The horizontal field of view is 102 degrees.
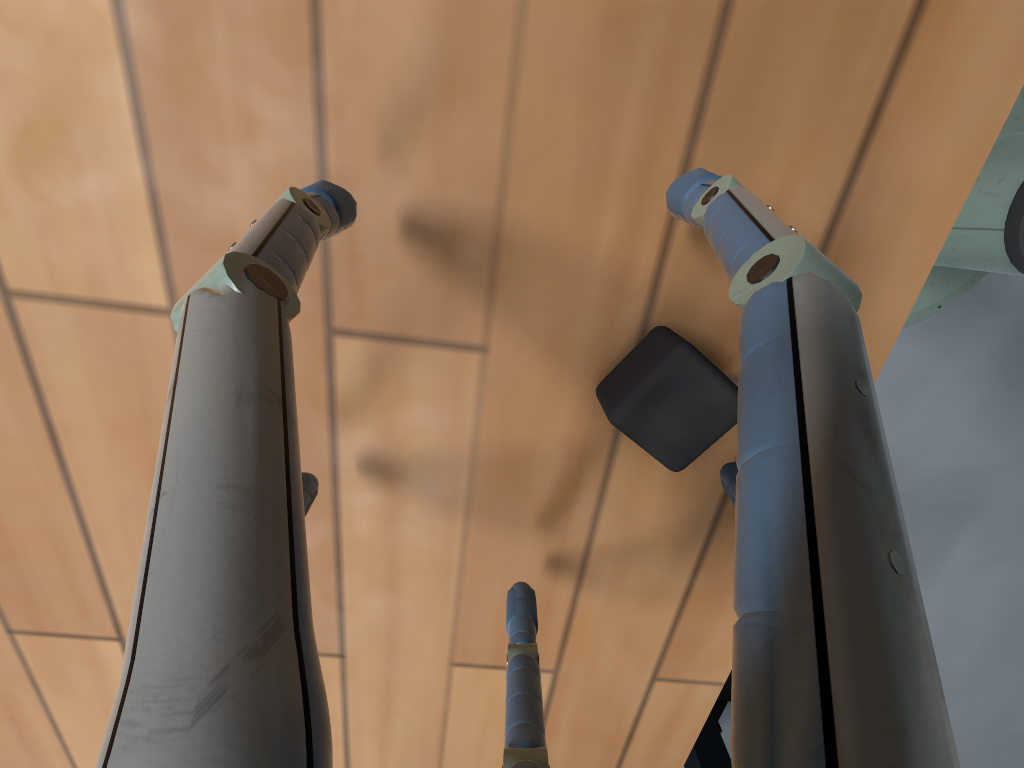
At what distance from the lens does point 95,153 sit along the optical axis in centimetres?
16.0

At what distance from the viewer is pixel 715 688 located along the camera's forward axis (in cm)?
28.9

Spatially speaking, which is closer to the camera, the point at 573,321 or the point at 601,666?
the point at 573,321

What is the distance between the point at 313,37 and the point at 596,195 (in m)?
0.117

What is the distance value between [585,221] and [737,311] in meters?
0.081

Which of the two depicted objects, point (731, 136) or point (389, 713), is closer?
point (731, 136)

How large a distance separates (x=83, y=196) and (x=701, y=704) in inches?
17.82

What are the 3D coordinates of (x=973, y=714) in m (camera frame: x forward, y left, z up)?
(1.589, -1.778, -1.273)

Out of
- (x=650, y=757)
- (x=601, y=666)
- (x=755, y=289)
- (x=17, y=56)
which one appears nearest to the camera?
(x=755, y=289)

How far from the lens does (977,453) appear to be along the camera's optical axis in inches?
44.76

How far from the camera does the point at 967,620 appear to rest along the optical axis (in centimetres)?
139.0

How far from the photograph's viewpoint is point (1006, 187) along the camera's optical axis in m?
0.451

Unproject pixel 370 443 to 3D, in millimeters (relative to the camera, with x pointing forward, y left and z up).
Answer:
(211, 72, -30)

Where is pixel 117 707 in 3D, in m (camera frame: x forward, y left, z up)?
(0.033, 0.031, -0.026)

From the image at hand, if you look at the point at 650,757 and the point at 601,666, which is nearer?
the point at 601,666

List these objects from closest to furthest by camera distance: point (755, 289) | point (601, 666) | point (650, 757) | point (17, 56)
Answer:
1. point (755, 289)
2. point (17, 56)
3. point (601, 666)
4. point (650, 757)

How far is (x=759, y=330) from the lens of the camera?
6.0 cm

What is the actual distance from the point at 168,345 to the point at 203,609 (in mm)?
206

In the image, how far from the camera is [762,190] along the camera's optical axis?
6.61 inches

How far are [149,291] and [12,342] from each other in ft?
0.241

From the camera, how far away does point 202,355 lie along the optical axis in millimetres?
54

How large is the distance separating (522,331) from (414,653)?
22.9cm

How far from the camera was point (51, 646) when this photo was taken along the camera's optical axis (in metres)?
0.266
